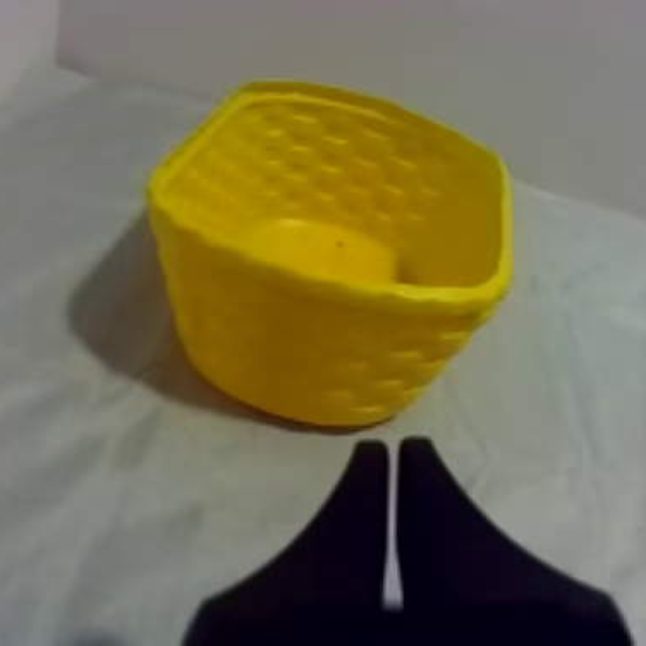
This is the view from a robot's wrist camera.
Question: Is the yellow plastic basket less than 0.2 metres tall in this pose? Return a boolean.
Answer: True

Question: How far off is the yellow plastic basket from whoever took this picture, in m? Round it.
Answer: Roughly 0.50 metres.

